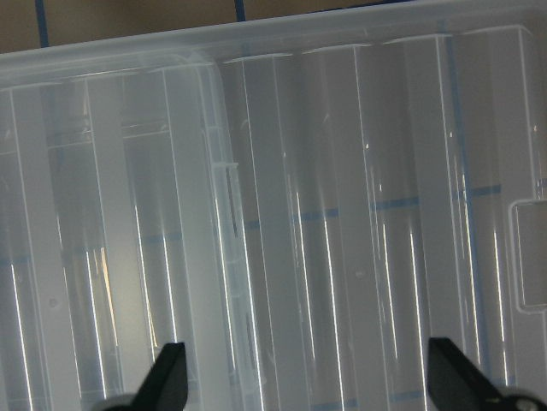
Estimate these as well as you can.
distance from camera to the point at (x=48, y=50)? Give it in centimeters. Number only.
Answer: 30.3
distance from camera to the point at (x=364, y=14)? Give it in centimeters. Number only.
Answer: 29.8
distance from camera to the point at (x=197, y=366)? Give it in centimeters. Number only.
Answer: 32.9
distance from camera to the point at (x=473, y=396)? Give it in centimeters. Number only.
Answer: 11.1
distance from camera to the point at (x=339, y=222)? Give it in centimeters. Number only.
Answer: 31.8
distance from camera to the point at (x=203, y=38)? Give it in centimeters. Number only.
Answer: 30.6
